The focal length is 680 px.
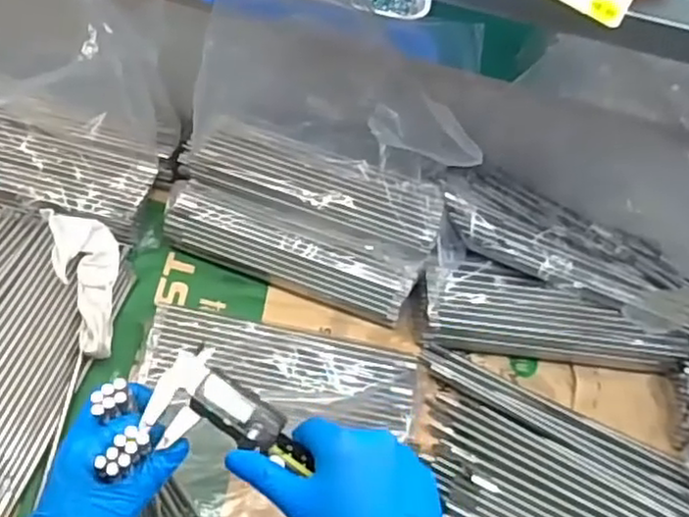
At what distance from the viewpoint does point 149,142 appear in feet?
2.466

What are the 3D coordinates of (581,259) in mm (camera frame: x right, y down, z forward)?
(250, -5, 805)

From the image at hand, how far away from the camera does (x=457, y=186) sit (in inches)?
31.10

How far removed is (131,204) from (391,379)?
0.342 metres

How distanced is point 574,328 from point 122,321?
0.496m

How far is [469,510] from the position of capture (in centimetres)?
69.3

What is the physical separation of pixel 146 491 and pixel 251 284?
40.2 centimetres

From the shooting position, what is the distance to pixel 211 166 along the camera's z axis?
756mm

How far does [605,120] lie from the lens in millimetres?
706

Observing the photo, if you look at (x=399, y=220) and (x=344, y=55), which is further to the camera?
(x=399, y=220)

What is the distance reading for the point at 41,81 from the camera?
612 millimetres

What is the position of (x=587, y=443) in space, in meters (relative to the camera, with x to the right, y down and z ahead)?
(0.234, 0.178, 0.770)

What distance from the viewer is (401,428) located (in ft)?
2.343

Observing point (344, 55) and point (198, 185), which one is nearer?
point (344, 55)

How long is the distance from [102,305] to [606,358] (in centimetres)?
55.5

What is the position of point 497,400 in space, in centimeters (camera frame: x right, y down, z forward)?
(15.3, 14.4, 78.5)

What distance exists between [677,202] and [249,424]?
46.6 cm

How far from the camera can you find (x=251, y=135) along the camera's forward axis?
76.6 centimetres

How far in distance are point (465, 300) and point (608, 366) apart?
0.180 meters

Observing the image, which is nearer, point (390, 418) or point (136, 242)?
point (390, 418)

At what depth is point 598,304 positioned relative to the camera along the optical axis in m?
0.800
